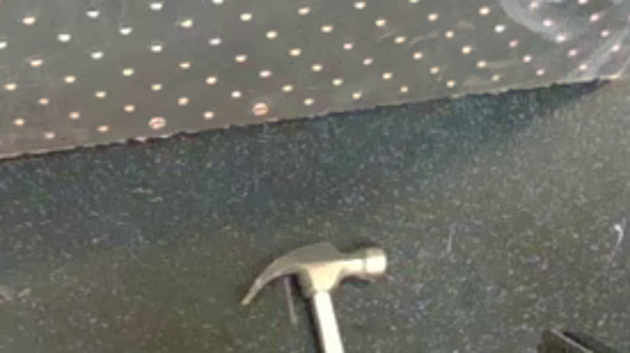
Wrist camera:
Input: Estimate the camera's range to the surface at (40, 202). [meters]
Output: The camera sees the surface at (40, 202) at a depth of 0.342 meters.
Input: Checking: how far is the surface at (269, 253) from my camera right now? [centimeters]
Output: The z-distance from the camera to the surface at (269, 253) is 35.8 centimeters.
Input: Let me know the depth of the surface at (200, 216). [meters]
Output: In this image, the depth of the surface at (200, 216) is roughly 0.358 meters.
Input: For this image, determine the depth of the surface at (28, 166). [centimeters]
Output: The estimated depth of the surface at (28, 166) from the camera is 34.8 centimeters.
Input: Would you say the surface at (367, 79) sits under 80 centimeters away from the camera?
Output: yes
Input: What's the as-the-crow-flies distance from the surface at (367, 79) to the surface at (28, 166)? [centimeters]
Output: Straight-line distance, the surface at (367, 79) to the surface at (28, 166): 17.2 centimeters.
